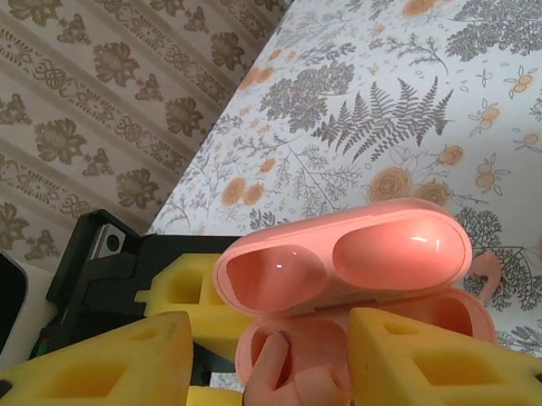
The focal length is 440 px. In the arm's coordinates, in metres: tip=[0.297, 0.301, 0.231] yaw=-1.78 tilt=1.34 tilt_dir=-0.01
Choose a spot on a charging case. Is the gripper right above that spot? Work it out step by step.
Charging case: at (392, 256)
Going straight down, the gripper lands at: (307, 349)
Error right in the image ≈ 0.026 m
Error up in the image ≈ 0.014 m
Image right, in the arm's axes = (cos(yaw), sin(yaw)) = (cos(-1.78), sin(-1.78)) = (-0.208, -0.978)
Image up, in the arm's axes = (-sin(yaw), cos(yaw)) = (0.978, -0.208)
Move = error right · image right + error up · image up = 0.026 · (-0.208, -0.978) + 0.014 · (0.978, -0.208) = (0.008, -0.028) m
New position = tip + move = (0.297, 0.301) + (0.008, -0.028) = (0.305, 0.273) m
Length of the move = √(0.008² + (-0.028)²) = 0.029 m
Lined up (within 0.02 m)? 0.029 ≥ 0.02, so no
